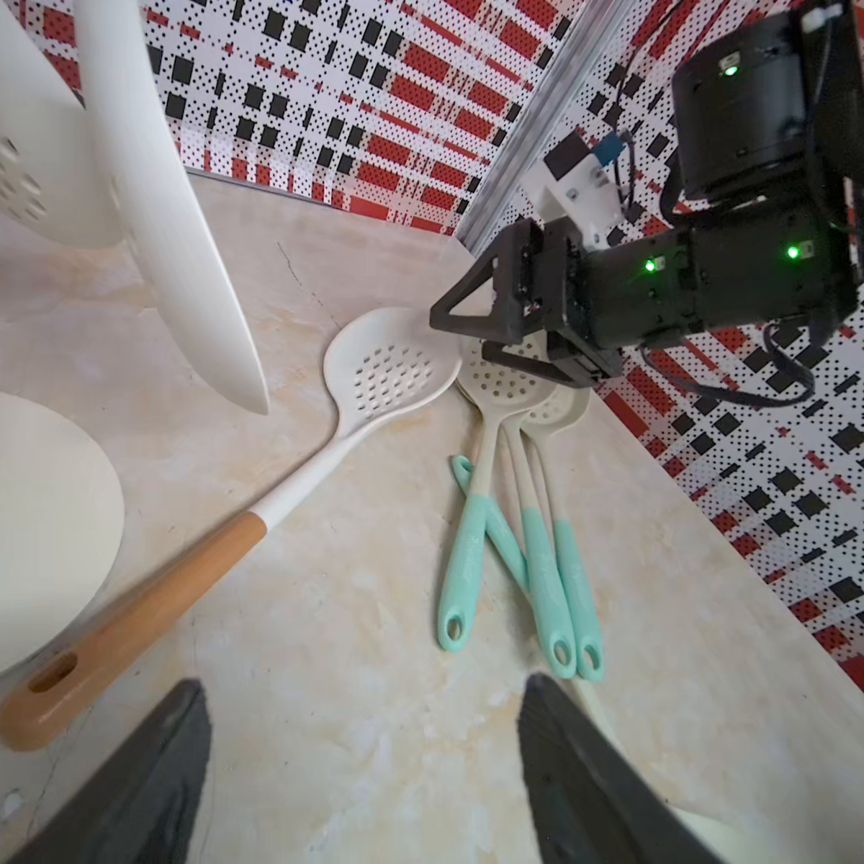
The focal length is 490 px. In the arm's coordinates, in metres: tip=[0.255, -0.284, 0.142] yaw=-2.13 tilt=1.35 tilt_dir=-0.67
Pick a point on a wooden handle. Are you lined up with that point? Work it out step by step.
Wooden handle: pixel (45, 703)
Spot straight below the gripper: (200, 846)
Error right in the image ~ -0.065 m
Error up in the image ~ 0.029 m
Image right, in the arm's axes = (cos(yaw), sin(yaw)) = (cos(-2.13), sin(-2.13)) = (-0.531, -0.848)
Image up, in the arm's axes = (-sin(yaw), cos(yaw)) = (0.848, -0.531)
Move = error right * image right + error up * image up = -0.065 * (-0.531, -0.848) + 0.029 * (0.848, -0.531) = (0.059, 0.040) m
New position = tip + move = (0.255, -0.284) + (0.059, 0.040) = (0.314, -0.244) m
Distance to move = sqrt(0.059**2 + 0.040**2) = 0.071 m
Lined up (within 0.02 m)? 0.071 >= 0.02, so no
